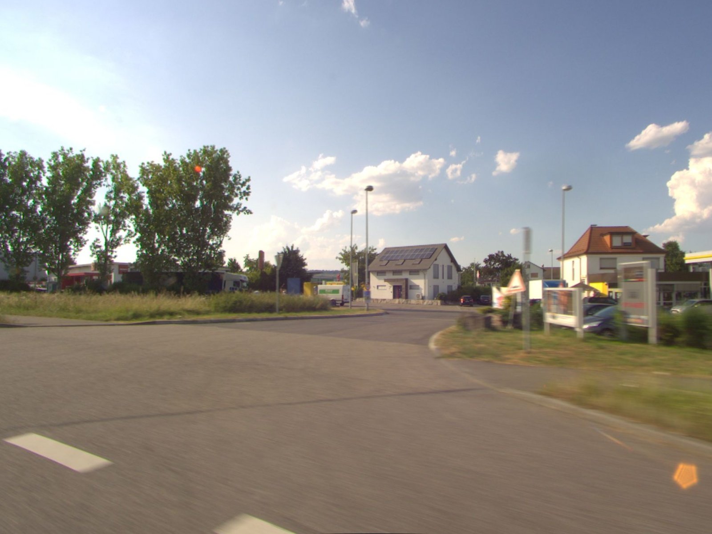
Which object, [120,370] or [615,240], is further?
[615,240]

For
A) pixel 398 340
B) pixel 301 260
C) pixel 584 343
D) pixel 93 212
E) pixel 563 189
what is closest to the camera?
pixel 584 343

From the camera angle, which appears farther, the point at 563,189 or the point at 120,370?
the point at 563,189

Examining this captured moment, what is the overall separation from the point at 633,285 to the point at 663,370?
3968 millimetres

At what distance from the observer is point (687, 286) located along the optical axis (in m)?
43.8

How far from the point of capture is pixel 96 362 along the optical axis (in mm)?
8539

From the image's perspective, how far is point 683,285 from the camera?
43.9 metres

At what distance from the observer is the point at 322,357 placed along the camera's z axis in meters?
9.31

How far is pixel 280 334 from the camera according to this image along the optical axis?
44.9ft

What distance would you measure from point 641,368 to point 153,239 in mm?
52848

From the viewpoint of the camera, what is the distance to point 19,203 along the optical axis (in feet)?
185

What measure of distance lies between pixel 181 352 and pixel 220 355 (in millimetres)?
1044

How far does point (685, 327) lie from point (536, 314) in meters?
9.05

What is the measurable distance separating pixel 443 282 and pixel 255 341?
63612mm

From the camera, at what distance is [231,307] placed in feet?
73.7

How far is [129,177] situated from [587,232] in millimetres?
56323

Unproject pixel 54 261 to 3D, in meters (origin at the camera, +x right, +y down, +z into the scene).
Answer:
(-35.19, -0.62, 52.23)

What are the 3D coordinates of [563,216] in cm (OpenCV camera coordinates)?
(1340, -311, 2783)

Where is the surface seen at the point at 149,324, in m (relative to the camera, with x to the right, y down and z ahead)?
(-7.76, 2.09, 16.68)

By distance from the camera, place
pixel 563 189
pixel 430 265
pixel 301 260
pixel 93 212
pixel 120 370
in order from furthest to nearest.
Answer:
pixel 430 265 → pixel 93 212 → pixel 301 260 → pixel 563 189 → pixel 120 370

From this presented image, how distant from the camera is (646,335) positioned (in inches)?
449

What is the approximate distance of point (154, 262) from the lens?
2121 inches

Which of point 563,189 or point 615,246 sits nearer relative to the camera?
point 563,189
